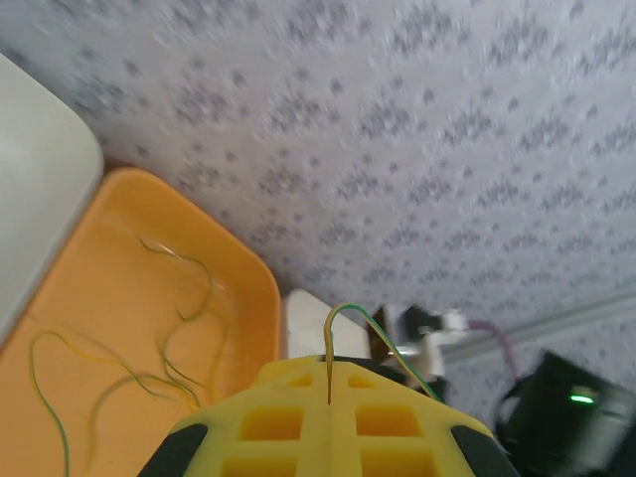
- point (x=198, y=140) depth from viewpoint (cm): 38
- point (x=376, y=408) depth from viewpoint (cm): 7
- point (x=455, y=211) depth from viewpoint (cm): 48
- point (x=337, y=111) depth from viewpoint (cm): 37
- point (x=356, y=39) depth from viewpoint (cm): 32
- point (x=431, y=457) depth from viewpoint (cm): 6
